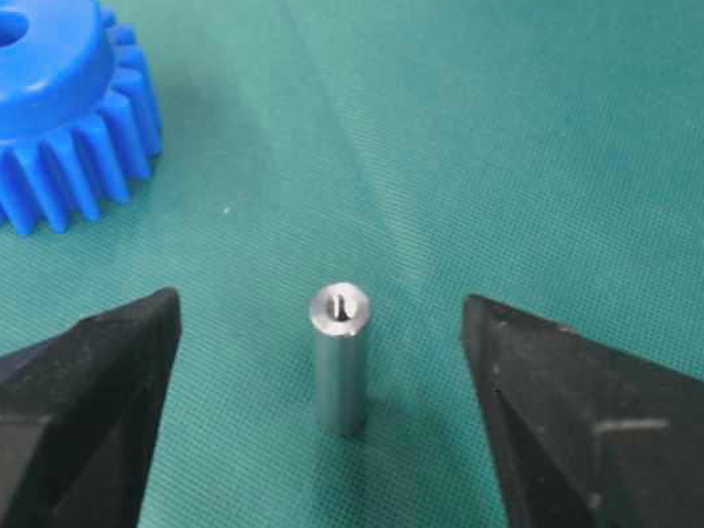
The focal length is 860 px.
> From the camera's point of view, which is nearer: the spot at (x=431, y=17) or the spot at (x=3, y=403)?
The spot at (x=3, y=403)
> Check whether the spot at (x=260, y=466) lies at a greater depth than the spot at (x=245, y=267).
No
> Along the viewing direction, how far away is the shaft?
168 mm
